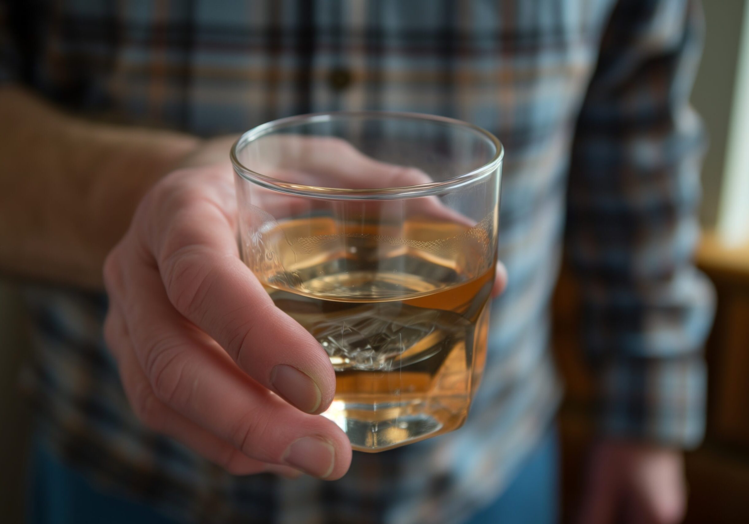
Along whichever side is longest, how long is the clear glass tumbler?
10.4 cm
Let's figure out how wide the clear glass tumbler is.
7.4 cm
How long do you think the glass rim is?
7.9 cm
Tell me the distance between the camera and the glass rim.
28.3 cm
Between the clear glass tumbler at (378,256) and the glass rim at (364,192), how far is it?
2.7 cm
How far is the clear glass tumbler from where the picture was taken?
30.2 cm
